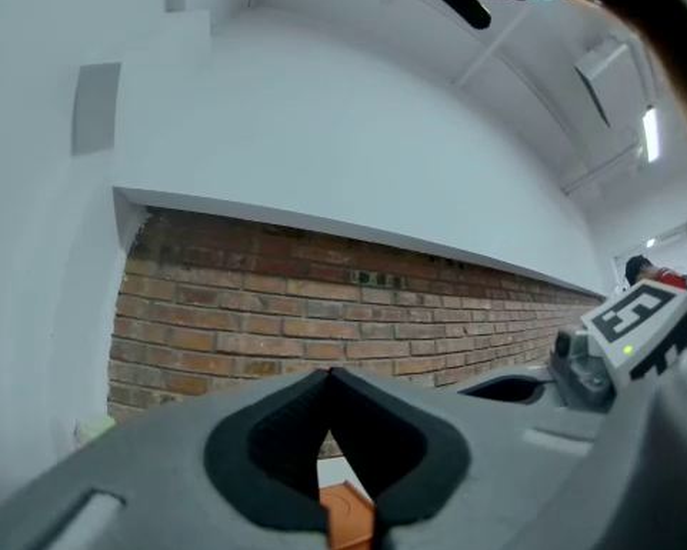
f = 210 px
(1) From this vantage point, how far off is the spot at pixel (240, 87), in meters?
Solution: 0.545 meters
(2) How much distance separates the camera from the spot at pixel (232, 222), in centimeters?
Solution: 59.2 centimeters
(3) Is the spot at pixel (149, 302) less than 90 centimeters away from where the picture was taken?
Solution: Yep
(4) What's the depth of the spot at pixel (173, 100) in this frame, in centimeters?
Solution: 43.6 centimeters
